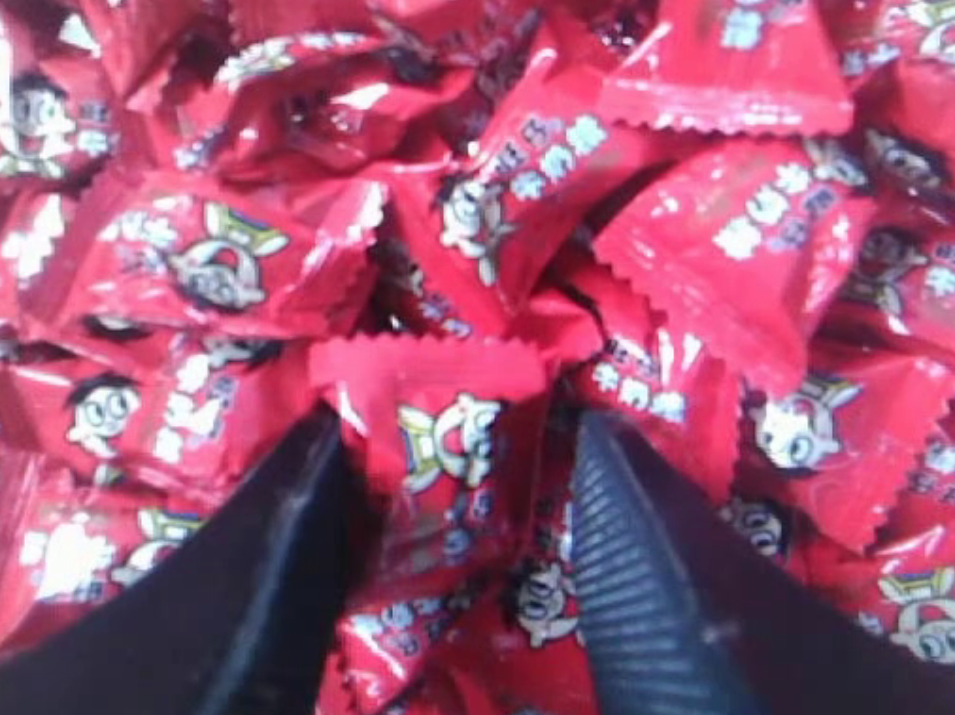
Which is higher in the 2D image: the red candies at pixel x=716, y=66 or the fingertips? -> The red candies at pixel x=716, y=66
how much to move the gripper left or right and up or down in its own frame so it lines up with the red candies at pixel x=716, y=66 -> Right by 32 mm and up by 51 mm
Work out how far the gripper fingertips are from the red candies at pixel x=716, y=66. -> Around 61 mm
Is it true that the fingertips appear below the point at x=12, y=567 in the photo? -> No
